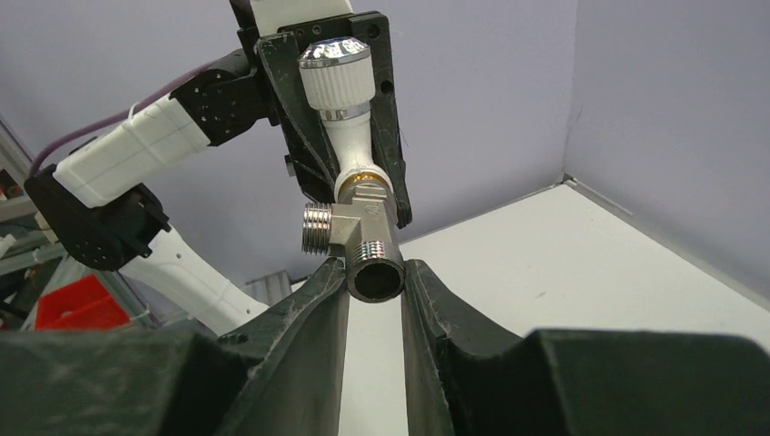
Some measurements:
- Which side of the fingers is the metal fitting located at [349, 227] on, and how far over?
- Left: 0.01 metres
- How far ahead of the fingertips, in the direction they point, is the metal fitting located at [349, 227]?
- 0.01 metres
